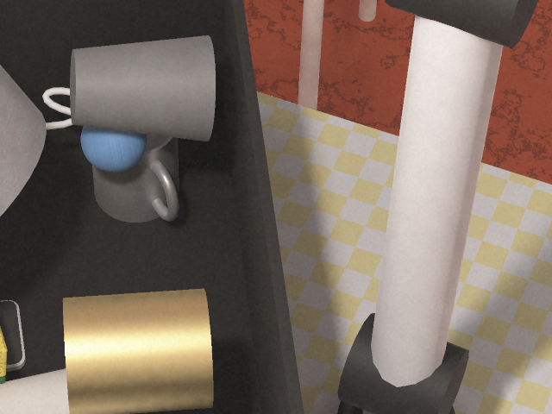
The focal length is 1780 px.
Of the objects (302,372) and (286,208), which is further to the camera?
(286,208)

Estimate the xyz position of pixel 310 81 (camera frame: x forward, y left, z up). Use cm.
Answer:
(252.0, -4.8, 17.7)

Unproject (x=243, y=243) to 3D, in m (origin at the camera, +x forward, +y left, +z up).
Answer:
(1.579, 0.029, -0.032)

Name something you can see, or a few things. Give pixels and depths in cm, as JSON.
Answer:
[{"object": "ball", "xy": [112, 148], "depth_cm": 150.9}, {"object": "cup", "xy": [146, 87], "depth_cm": 145.4}]

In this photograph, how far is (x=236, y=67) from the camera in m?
1.514

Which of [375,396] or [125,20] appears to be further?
[125,20]

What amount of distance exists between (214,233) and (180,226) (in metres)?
0.032

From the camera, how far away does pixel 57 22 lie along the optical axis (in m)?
1.593

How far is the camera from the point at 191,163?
168.0cm

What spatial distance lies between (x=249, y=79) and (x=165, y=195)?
0.208 m

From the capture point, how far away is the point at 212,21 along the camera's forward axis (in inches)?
63.59

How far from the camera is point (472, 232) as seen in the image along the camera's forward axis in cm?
164.1

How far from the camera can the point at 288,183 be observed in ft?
5.485

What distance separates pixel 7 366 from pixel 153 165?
0.218 metres

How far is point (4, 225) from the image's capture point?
1627mm

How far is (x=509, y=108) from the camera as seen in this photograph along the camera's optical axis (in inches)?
111.33

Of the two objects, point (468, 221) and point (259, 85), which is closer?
point (468, 221)

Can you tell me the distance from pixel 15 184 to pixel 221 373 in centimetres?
29.0
